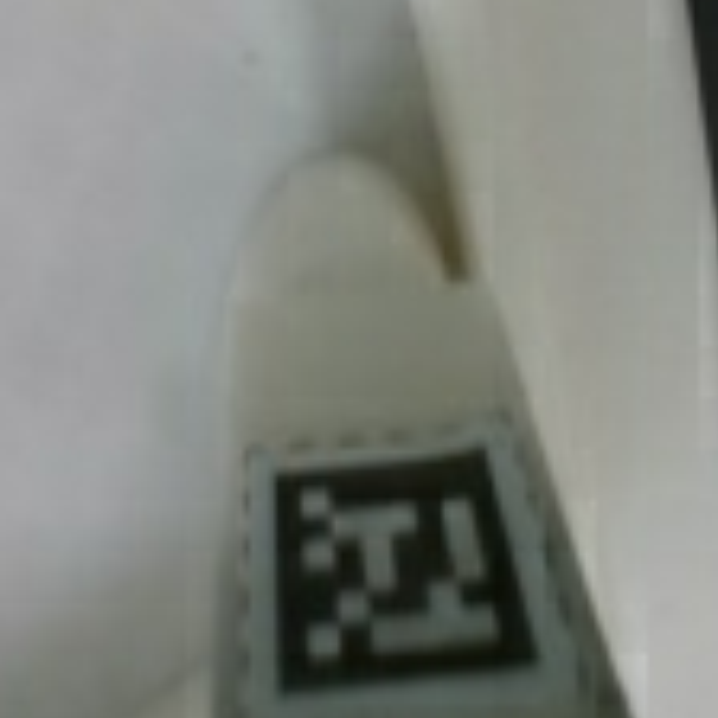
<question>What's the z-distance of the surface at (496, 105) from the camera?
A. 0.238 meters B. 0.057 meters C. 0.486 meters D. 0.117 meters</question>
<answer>D. 0.117 meters</answer>
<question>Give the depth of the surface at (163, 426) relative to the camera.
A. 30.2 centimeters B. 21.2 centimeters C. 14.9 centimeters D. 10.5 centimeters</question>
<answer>C. 14.9 centimeters</answer>
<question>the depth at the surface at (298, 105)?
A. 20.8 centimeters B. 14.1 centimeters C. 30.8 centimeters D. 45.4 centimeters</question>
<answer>B. 14.1 centimeters</answer>
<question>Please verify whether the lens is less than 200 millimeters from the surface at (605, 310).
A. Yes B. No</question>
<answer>A. Yes</answer>
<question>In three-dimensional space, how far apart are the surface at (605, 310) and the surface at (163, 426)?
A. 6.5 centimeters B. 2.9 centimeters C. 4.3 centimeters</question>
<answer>A. 6.5 centimeters</answer>
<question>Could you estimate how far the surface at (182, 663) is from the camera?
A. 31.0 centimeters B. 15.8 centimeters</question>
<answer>B. 15.8 centimeters</answer>
